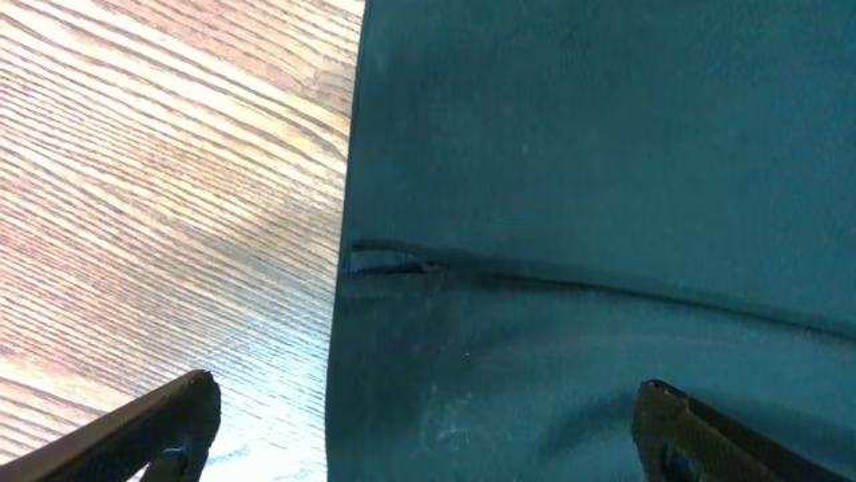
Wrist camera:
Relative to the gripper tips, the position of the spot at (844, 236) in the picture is higher.
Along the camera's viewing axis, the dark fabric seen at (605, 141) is 18.9 centimetres out.
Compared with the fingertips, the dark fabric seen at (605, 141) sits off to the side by 7.7 centimetres right.
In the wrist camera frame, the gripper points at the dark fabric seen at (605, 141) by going up.
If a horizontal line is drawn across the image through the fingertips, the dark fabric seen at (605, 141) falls above it.
